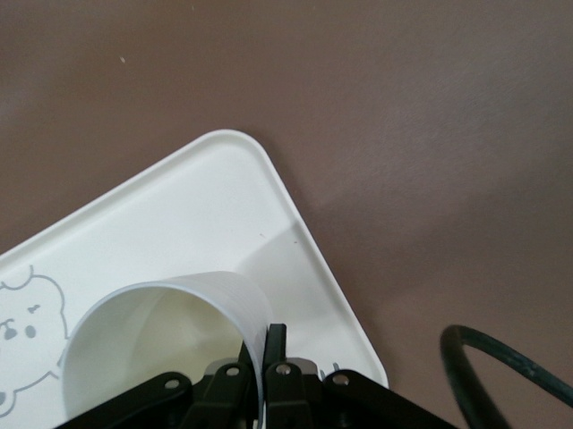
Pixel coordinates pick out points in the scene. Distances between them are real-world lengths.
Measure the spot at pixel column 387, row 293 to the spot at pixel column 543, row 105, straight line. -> About 6.3 in
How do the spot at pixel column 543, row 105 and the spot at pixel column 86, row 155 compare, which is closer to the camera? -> The spot at pixel column 543, row 105
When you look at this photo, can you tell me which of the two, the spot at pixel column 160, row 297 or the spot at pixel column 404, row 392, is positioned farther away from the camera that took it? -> The spot at pixel column 404, row 392
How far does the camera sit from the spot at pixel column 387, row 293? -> About 9.1 in
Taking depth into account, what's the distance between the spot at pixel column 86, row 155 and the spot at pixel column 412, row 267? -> About 9.8 in
